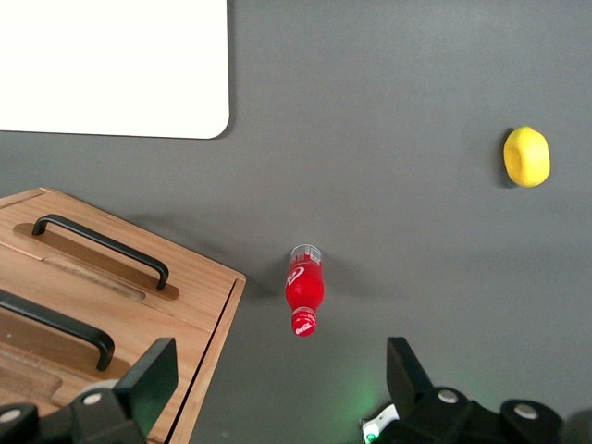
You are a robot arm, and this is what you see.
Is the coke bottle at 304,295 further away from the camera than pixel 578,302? Nope.
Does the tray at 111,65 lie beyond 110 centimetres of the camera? Nope.
